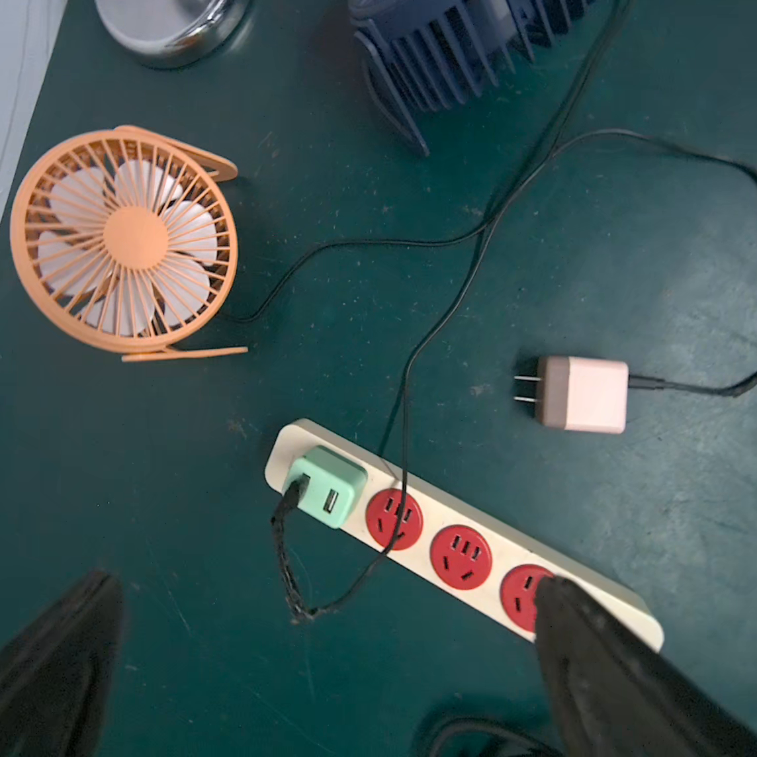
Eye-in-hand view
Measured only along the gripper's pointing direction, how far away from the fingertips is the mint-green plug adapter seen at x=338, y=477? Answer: Depth-wise, along the approach, the mint-green plug adapter seen at x=338, y=477 lies in front of the fingers by 13.1 cm.
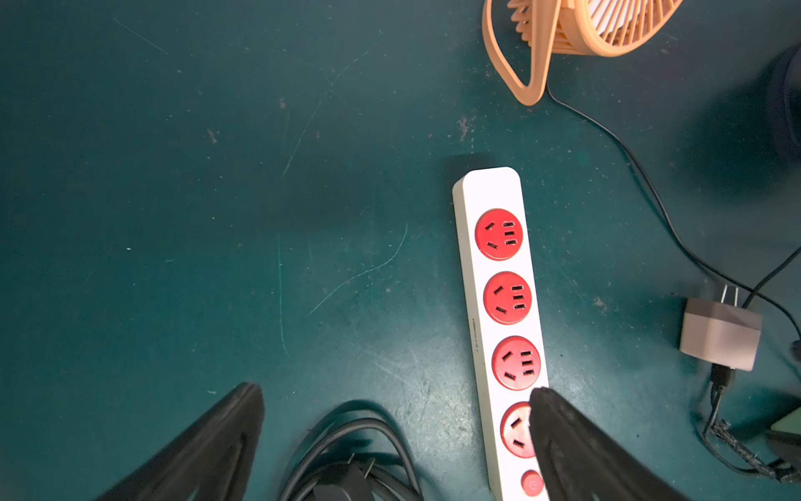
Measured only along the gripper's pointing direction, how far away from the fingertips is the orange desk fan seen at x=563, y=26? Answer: Depth-wise, along the approach, the orange desk fan seen at x=563, y=26 lies in front of the fingers by 16.3 cm.
